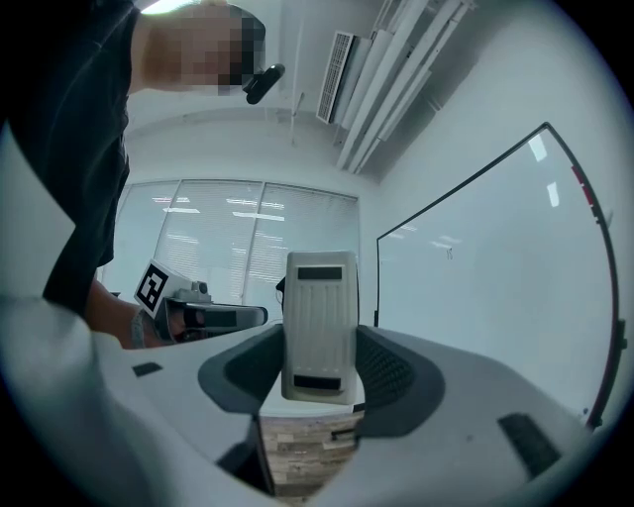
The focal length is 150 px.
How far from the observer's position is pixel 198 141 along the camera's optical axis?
1.580 metres

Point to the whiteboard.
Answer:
(475,288)

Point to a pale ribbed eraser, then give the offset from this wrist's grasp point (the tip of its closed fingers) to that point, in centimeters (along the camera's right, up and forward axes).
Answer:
(319, 326), offset (0.7, 0.6, -1.6)

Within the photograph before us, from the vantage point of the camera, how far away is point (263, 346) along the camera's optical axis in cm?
7.0

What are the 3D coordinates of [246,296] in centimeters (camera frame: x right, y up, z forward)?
(-70.7, -42.4, 133.9)

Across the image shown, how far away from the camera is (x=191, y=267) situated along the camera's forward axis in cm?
129.9

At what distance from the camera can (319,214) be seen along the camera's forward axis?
5.341 ft

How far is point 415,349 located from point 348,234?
1.637 metres

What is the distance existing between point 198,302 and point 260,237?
1.366 metres

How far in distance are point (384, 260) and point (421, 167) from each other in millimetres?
943

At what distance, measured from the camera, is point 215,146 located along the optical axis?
160.6 cm

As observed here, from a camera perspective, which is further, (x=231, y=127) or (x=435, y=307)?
(x=231, y=127)

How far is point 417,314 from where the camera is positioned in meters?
0.702

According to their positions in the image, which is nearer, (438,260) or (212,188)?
(438,260)

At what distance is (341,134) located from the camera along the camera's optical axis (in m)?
1.807

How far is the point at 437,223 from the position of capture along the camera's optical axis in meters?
0.650

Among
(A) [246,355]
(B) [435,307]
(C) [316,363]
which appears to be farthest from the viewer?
(B) [435,307]

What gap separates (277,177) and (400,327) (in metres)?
1.886

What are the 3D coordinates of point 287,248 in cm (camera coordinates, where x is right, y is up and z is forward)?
(-31.6, 5.0, 149.2)
